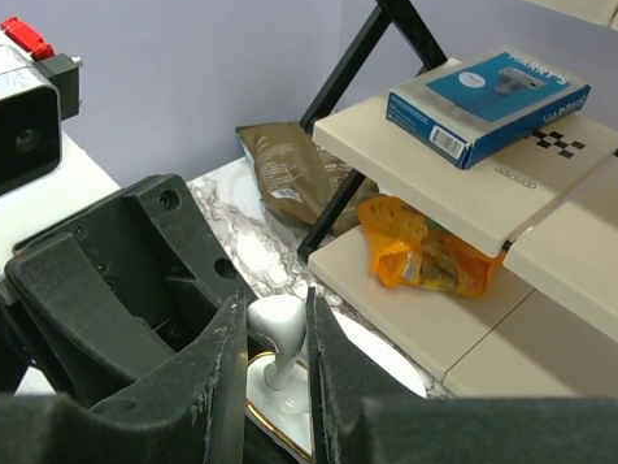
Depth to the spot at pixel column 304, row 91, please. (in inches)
Estimated at 37.4 inches.

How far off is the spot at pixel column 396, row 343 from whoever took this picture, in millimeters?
608 millimeters or so.

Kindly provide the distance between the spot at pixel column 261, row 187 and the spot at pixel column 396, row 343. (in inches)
About 12.5 inches, straight-line.

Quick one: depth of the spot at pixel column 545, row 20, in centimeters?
The depth is 65.1 centimeters.

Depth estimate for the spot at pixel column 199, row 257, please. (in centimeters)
Its depth is about 18.7 centimeters.

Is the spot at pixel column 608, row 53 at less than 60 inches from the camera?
Yes

